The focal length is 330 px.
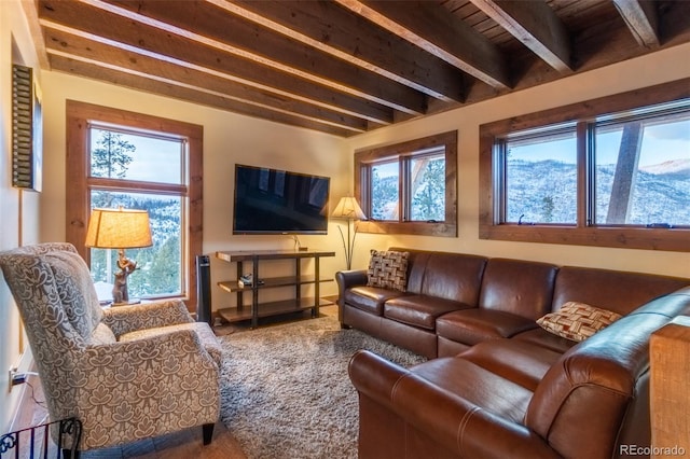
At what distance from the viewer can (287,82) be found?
3.20m

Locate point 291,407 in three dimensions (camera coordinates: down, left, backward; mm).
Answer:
(1124, 336, -2090)

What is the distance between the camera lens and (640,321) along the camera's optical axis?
1.11 m

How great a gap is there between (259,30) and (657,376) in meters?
2.89

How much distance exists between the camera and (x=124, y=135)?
331cm

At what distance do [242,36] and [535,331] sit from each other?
2985 mm

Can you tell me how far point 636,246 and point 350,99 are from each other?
2.94 m

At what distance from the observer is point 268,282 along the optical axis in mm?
3889

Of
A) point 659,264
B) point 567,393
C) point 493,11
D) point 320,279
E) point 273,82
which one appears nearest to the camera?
point 567,393

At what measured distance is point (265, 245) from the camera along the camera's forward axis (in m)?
4.23

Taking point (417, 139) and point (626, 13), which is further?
point (417, 139)

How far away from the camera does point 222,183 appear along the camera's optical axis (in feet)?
12.6

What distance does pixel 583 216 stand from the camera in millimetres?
2768

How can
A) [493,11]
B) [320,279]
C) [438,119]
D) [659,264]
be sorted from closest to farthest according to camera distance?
[493,11] → [659,264] → [438,119] → [320,279]

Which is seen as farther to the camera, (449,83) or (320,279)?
(320,279)

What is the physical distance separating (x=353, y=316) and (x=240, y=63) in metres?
2.65

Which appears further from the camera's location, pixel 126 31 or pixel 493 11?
pixel 126 31

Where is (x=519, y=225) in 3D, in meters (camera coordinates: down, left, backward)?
(-0.04, -1.68, -3.21)

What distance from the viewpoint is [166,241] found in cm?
355

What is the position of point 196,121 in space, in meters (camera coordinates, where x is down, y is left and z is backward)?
(-1.19, 1.63, -3.66)

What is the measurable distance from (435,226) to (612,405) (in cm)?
315

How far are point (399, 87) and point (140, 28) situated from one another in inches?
93.5

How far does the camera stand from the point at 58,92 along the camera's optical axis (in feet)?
9.62
